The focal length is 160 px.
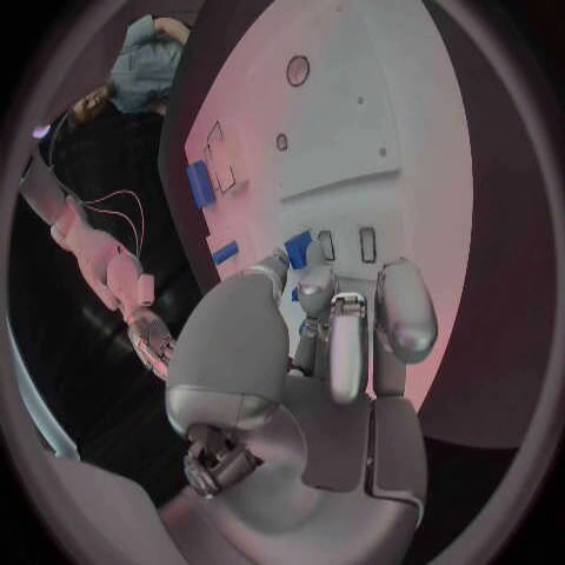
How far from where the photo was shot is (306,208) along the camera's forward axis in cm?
14.2

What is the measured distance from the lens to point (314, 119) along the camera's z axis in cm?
9.5

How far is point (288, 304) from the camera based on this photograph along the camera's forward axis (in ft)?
0.74

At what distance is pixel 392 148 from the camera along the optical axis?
0.242ft

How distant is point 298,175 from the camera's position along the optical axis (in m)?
0.13

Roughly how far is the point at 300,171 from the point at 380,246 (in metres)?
0.08

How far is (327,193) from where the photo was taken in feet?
0.40

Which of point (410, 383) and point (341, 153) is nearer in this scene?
point (341, 153)

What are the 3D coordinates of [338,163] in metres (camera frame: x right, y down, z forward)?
(0.039, -0.070, 0.101)

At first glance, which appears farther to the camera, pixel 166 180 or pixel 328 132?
pixel 166 180

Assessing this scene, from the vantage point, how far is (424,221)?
0.08 meters

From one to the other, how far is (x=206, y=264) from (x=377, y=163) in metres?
0.40

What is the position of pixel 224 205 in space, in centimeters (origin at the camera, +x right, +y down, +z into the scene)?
(-9.6, -9.6, 22.7)

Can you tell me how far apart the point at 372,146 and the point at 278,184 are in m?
0.09

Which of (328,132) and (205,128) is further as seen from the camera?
(205,128)

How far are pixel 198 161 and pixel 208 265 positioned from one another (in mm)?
218

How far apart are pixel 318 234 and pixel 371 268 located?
0.05 metres

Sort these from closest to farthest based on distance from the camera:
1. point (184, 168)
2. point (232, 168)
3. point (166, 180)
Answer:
1. point (232, 168)
2. point (184, 168)
3. point (166, 180)

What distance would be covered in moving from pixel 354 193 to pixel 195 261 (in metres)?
0.46

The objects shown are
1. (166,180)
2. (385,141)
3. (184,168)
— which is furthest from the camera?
(166,180)

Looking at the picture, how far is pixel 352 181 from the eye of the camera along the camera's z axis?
4.20 inches

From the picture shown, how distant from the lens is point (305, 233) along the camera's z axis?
14.4 centimetres

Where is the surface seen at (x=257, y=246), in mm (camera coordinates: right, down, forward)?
(-38, -39, 211)
